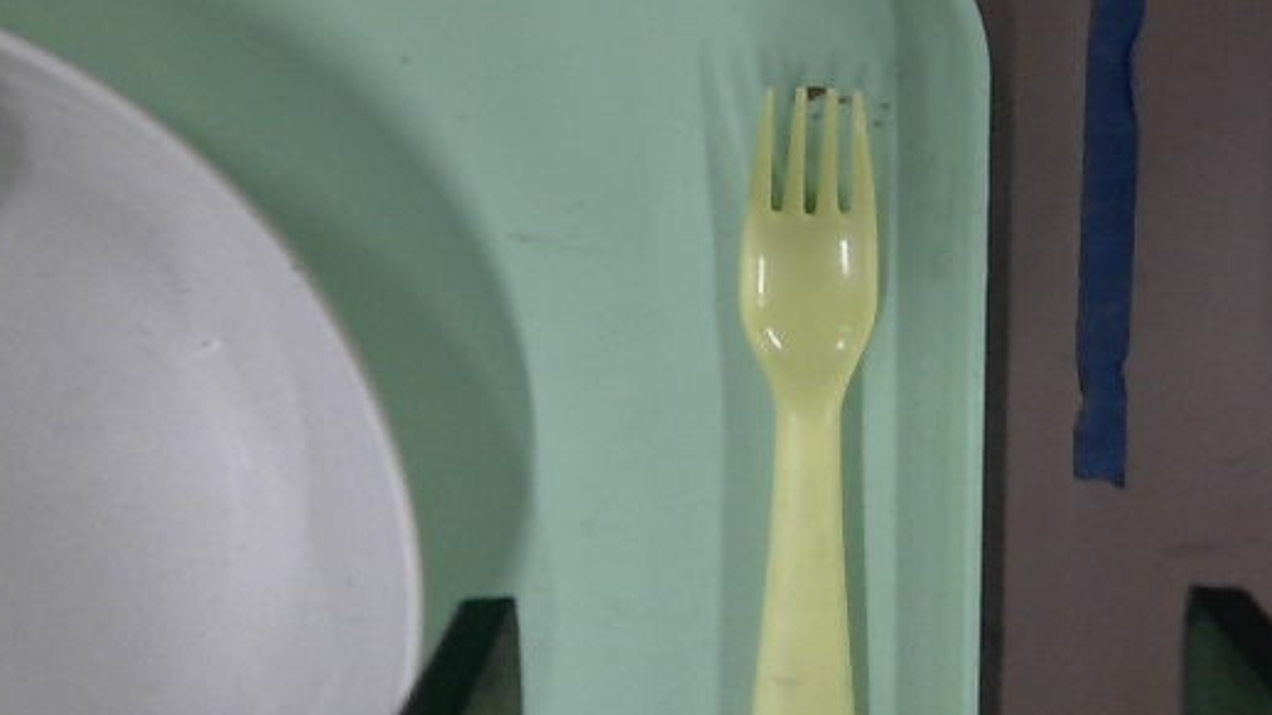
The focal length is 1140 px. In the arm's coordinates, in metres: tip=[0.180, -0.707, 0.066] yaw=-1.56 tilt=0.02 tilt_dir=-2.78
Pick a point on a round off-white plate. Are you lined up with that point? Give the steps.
Round off-white plate: at (197, 546)
Where the gripper would land: (825, 485)
Error right in the image ≈ -0.121 m
Error up in the image ≈ -0.010 m
Image right, in the arm's axes = (cos(yaw), sin(yaw)) = (cos(-1.56), sin(-1.56)) = (0.011, -1.000)
Image up, in the arm's axes = (-sin(yaw), cos(yaw)) = (1.000, 0.011)
Move = error right × image right + error up × image up = -0.121 × (0.011, -1.000) + (-0.010) × (1.000, 0.011) = (-0.011, 0.121) m
New position = tip + move = (0.180, -0.707) + (-0.011, 0.121) = (0.169, -0.586) m
Distance to move = √((-0.011)² + 0.121²) = 0.121 m
Lined up (within 0.02 m)? 0.121 ≥ 0.02, so no
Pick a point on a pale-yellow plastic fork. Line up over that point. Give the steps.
Pale-yellow plastic fork: at (809, 261)
Where the gripper would land: (825, 485)
Error right in the image ≈ -0.003 m
Error up in the image ≈ 0.044 m
Image right, in the arm's axes = (cos(yaw), sin(yaw)) = (cos(-1.56), sin(-1.56)) = (0.011, -1.000)
Image up, in the arm's axes = (-sin(yaw), cos(yaw)) = (1.000, 0.011)
Move = error right × image right + error up × image up = -0.003 × (0.011, -1.000) + 0.044 × (1.000, 0.011) = (0.044, 0.003) m
New position = tip + move = (0.180, -0.707) + (0.044, 0.003) = (0.224, -0.704) m
Distance to move = √(0.044² + 0.003²) = 0.044 m
Lined up to begin with (within 0.02 m)? 0.044 ≥ 0.02, so no
